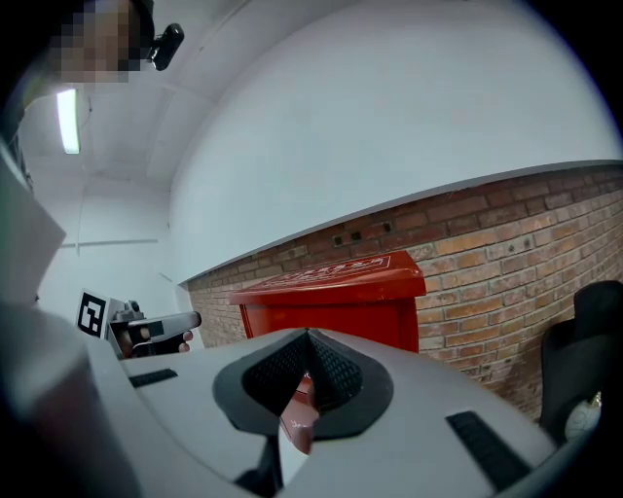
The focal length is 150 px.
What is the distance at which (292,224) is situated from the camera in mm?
550

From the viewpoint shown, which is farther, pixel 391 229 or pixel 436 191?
pixel 391 229

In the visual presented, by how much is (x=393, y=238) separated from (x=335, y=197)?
25.7 centimetres

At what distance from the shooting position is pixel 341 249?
0.595 meters

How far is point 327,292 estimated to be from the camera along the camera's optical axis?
17.5cm

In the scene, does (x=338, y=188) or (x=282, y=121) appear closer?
(x=338, y=188)

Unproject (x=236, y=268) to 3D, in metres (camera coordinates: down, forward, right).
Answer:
(0.138, 0.984, -0.544)

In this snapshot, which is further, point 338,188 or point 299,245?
point 299,245

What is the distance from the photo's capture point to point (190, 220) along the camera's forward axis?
1156 millimetres

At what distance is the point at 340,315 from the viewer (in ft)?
0.572

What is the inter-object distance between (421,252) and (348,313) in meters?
0.441

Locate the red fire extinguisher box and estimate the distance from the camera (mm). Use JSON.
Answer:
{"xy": [341, 297], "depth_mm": 166}

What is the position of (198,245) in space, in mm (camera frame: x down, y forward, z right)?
(-34, 1050, -948)

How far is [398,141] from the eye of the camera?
34.9 cm

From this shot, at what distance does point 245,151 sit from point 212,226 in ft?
1.750

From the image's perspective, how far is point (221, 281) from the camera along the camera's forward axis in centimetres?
111.6

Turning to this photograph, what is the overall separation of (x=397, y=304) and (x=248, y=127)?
3.512 feet

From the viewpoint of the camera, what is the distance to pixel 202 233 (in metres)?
0.982
